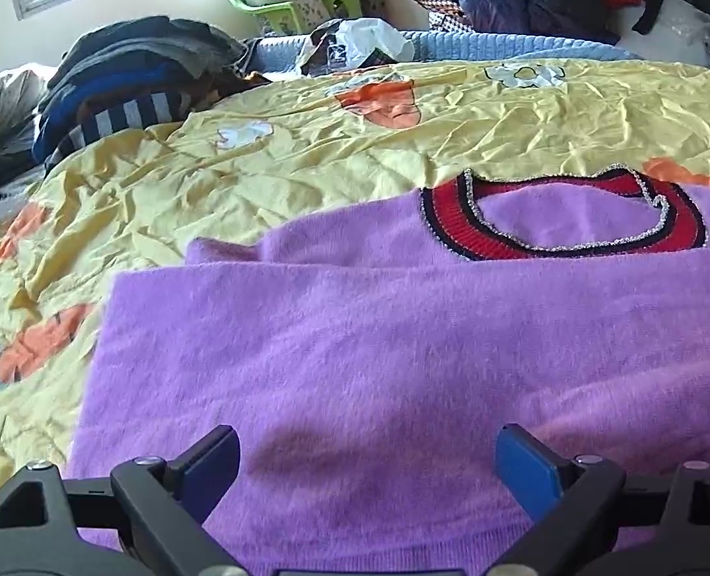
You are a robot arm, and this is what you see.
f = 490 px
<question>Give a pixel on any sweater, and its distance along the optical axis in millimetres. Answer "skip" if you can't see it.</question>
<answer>(374, 338), 192 mm</answer>
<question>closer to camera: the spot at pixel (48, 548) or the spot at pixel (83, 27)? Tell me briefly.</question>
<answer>That would be the spot at pixel (48, 548).</answer>
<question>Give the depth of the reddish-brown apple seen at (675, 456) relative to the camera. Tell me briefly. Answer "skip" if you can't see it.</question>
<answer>skip</answer>
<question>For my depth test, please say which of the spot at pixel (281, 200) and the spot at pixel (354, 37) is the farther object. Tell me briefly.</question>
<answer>Probably the spot at pixel (354, 37).</answer>
